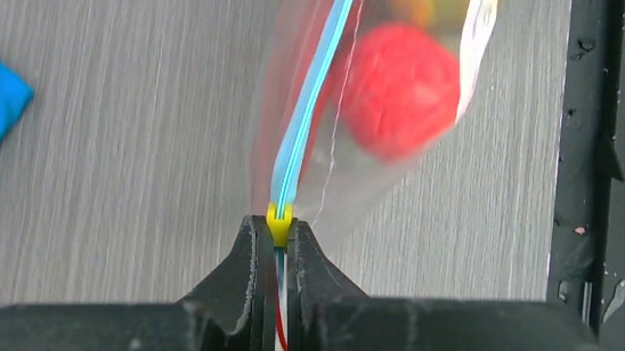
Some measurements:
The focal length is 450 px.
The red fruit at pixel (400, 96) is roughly 5.9 cm across.
